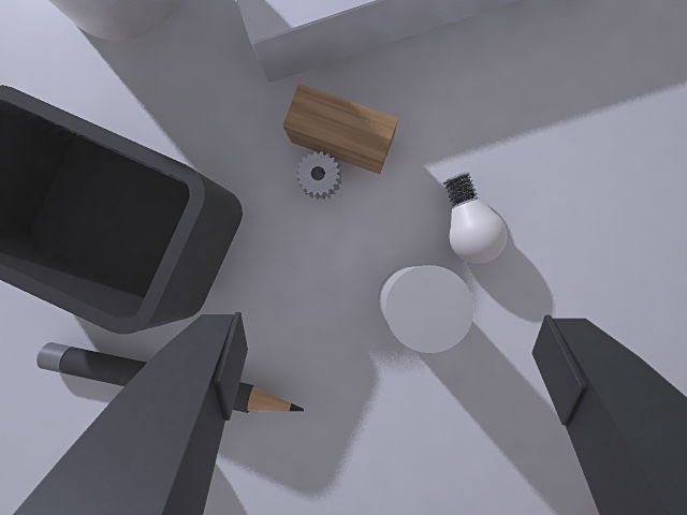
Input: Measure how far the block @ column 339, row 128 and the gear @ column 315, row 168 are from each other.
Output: roughly 2.5 cm
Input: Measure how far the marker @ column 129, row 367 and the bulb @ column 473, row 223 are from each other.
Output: roughly 17.9 cm
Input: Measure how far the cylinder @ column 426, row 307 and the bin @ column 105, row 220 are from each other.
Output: roughly 17.3 cm
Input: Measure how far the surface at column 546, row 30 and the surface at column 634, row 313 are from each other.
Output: roughly 15.0 cm
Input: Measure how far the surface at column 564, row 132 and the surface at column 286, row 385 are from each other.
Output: roughly 19.1 cm
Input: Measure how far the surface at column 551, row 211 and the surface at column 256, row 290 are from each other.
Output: roughly 15.5 cm
